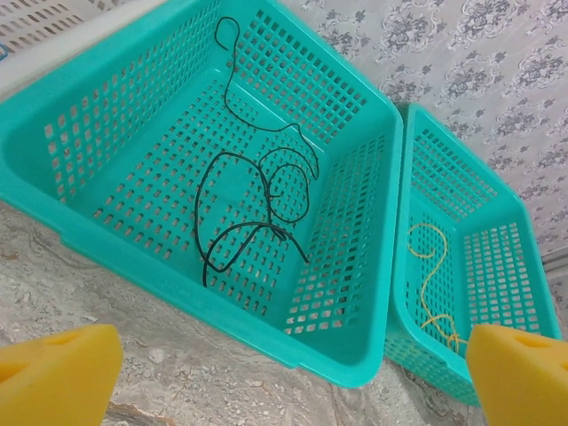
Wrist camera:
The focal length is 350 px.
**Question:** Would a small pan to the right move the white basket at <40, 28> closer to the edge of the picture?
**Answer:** yes

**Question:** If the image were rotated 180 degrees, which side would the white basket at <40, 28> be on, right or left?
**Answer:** right

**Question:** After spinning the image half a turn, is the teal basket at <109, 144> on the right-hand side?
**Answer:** yes

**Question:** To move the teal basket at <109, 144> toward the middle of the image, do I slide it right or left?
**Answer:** right

